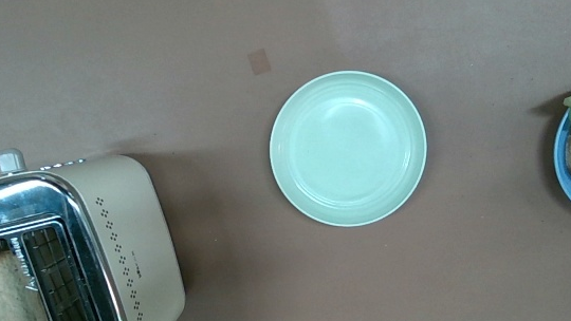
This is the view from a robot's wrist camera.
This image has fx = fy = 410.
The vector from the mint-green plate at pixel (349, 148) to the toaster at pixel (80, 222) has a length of 323 mm.
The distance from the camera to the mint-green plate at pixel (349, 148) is 538 mm.
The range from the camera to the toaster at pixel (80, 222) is 391 mm.
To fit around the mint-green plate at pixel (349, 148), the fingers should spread 200 mm.
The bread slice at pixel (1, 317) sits 391 mm from the camera.
